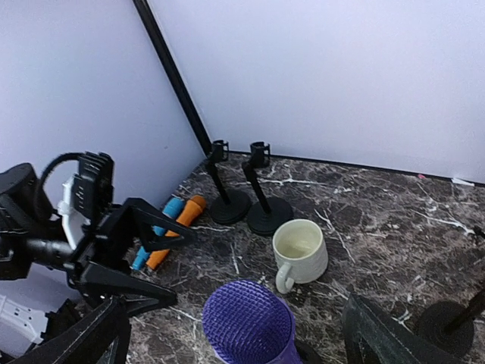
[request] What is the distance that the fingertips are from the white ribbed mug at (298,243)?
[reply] 41.9 centimetres
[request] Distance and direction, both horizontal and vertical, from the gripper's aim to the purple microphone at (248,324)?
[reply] right: 0.6 centimetres, down: 2.2 centimetres
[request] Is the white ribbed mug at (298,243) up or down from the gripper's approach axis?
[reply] down
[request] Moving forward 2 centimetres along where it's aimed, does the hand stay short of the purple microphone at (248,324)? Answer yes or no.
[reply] no
